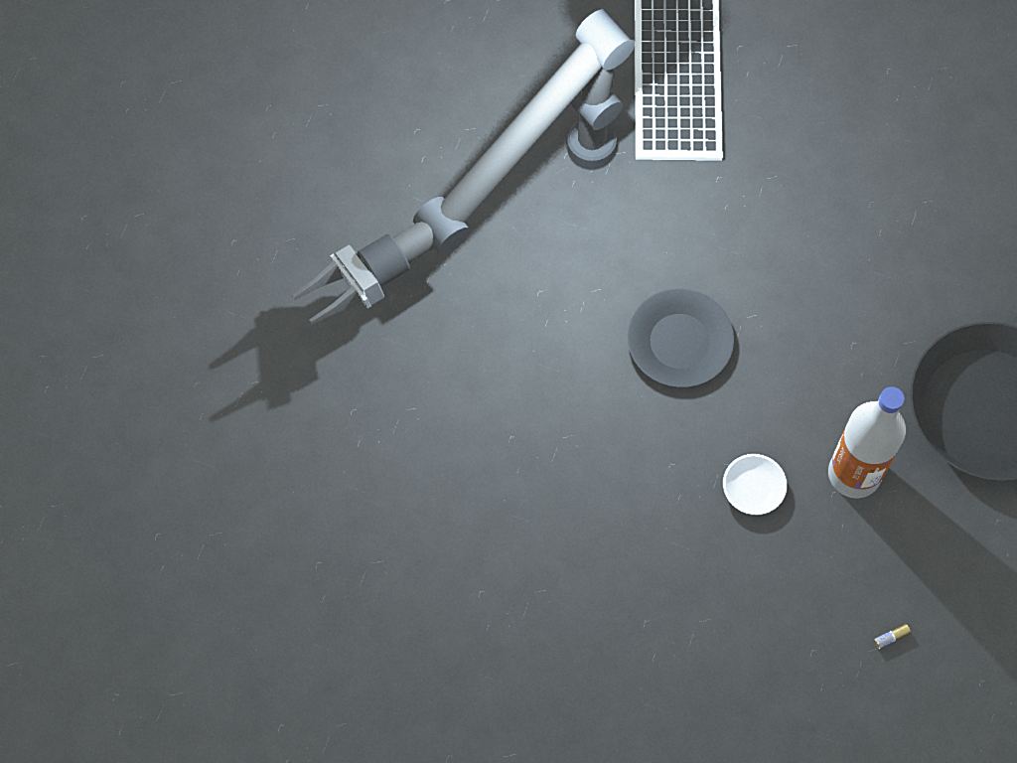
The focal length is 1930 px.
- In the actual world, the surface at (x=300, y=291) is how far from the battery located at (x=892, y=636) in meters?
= 0.95
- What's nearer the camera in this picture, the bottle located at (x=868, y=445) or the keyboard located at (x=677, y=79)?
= bottle
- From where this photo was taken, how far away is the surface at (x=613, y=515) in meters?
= 2.72
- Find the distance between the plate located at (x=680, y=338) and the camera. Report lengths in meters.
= 2.81
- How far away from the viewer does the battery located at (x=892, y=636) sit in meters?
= 2.64
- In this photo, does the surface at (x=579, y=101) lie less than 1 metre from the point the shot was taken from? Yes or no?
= no
